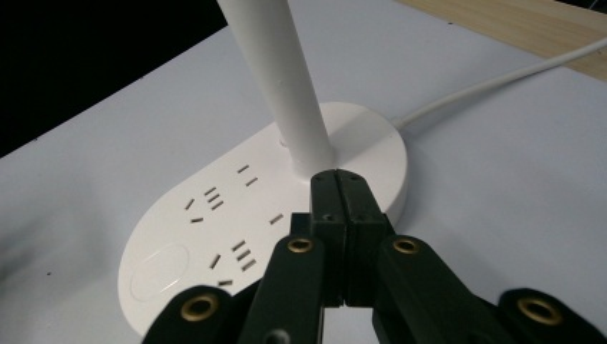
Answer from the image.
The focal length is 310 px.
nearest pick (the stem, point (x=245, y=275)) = stem
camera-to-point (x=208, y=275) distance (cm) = 16
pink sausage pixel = Not in view
